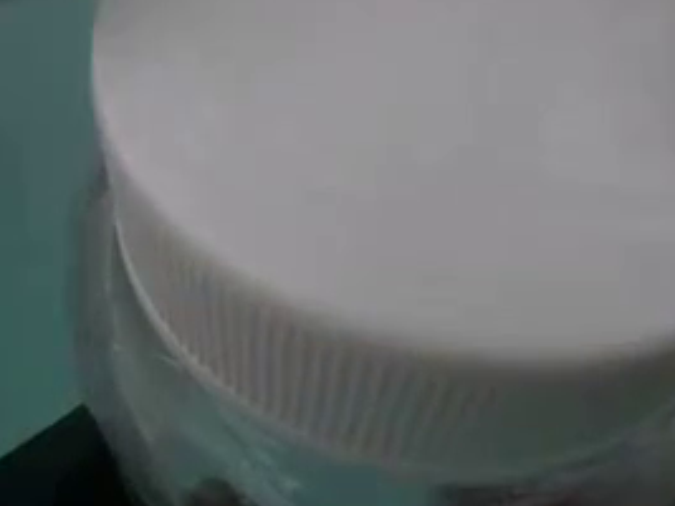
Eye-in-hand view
more distant: the surface at <18, 13> or the bottle at <436, 251>: the surface at <18, 13>
closer one (the surface at <21, 236>, the surface at <405, 456>): the surface at <405, 456>
farther from viewpoint the surface at <59, 302> vs the surface at <178, 375>: the surface at <59, 302>
depth at the surface at <175, 436>: 0.07 meters
the surface at <643, 499> camera depth: 0.07 meters
